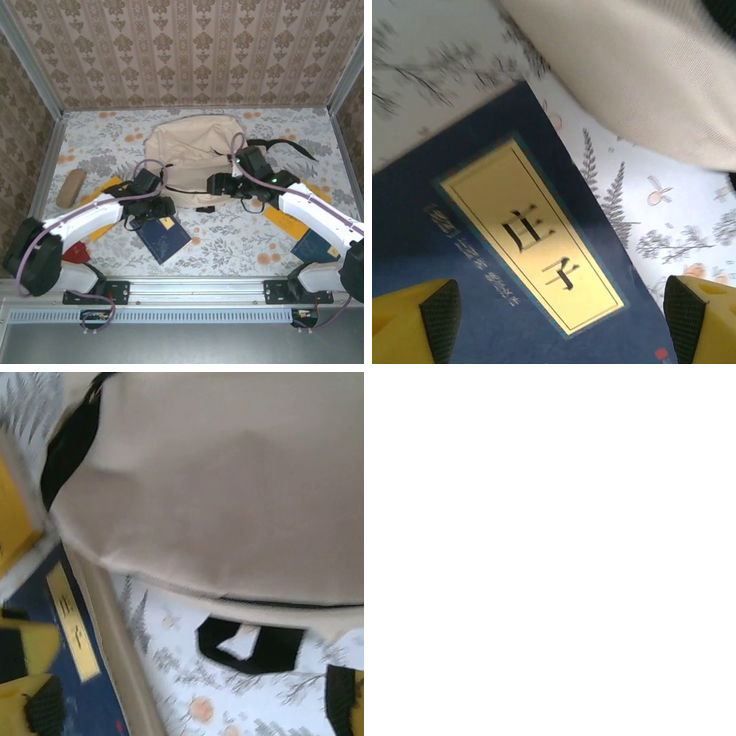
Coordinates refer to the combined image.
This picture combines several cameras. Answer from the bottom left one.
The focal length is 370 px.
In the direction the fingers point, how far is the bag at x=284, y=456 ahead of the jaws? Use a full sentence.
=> The bag at x=284, y=456 lies ahead of the gripper tips, along the gripper axis, by 5.9 inches.
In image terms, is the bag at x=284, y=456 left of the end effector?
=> No
